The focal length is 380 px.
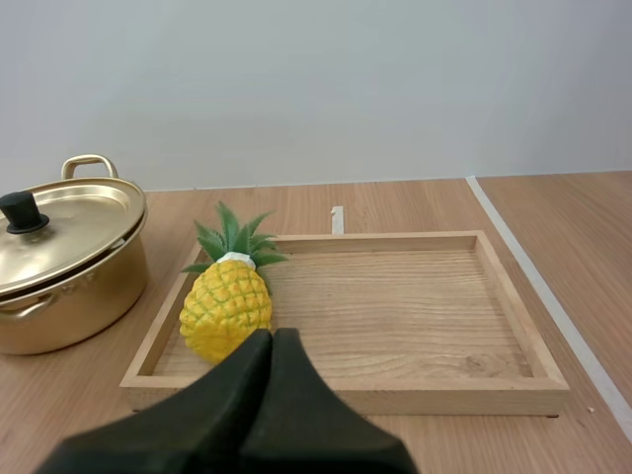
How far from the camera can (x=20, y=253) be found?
267 millimetres

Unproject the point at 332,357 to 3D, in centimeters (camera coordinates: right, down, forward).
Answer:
(0.9, 7.8, 25.5)

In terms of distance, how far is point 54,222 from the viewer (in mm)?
298

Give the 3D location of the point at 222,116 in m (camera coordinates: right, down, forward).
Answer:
(-0.111, -0.144, 0.441)

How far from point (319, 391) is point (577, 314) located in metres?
0.282

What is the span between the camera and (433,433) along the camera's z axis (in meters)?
0.216

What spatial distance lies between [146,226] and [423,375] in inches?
13.36

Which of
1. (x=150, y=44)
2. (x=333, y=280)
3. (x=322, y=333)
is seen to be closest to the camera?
(x=322, y=333)

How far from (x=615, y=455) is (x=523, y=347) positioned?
0.222 feet

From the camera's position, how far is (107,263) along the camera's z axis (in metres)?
0.269

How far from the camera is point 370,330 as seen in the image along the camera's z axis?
27.2 cm

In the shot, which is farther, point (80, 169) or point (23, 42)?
point (80, 169)

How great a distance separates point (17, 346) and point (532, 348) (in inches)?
13.79

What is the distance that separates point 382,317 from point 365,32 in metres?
0.286

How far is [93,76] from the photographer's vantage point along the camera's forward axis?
1.382ft

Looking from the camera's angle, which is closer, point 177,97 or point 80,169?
point 177,97

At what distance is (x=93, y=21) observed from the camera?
1.275 ft

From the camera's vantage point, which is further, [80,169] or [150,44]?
[80,169]

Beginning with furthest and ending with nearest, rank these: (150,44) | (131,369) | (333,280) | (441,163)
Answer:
(441,163)
(150,44)
(333,280)
(131,369)

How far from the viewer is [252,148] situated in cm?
46.3

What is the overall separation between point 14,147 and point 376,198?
1.497 ft

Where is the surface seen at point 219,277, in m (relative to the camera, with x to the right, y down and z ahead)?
(-0.062, 0.023, 0.241)

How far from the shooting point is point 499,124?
1.418 ft
